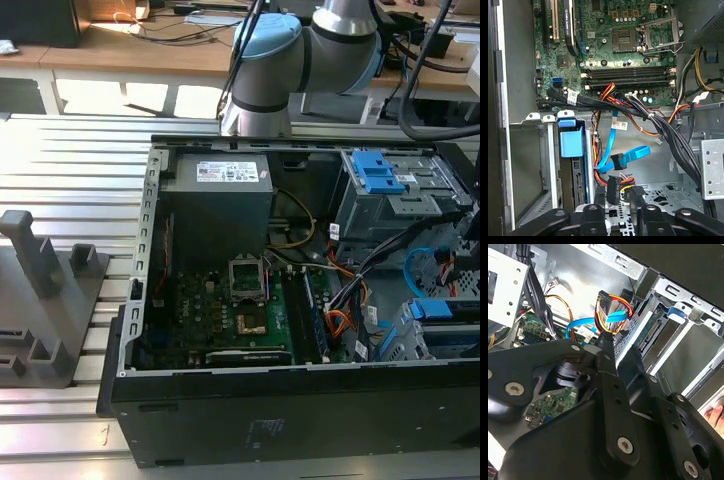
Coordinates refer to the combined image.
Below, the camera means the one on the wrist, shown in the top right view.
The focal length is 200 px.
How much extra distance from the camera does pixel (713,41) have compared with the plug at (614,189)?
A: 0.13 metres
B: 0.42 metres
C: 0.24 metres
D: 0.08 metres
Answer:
A
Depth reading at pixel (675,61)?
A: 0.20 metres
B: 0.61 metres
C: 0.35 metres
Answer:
C
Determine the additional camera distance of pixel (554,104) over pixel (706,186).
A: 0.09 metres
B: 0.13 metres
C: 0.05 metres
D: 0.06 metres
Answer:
A
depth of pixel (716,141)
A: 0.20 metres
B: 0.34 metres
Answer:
A
